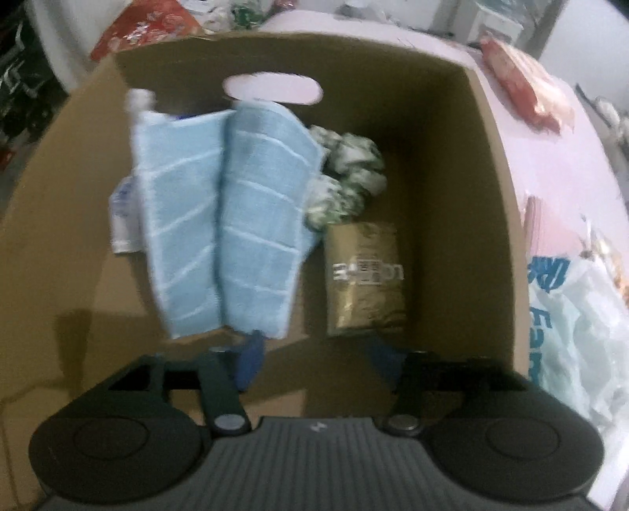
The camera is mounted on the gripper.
Order the open cardboard box at pixel column 491, row 165 and the point at column 87, row 145 by distance to the camera: which is closest? -> Should be the open cardboard box at pixel column 491, row 165.
Guess how far the point at column 485, row 223 is from the lens. -> It's about 0.127 meters away.
what depth is the point at column 297, row 124 at -> Around 0.176 meters.
I need to know which of the point at column 210, row 54 and the point at column 188, row 458 is farther from the camera. -> Probably the point at column 210, row 54.
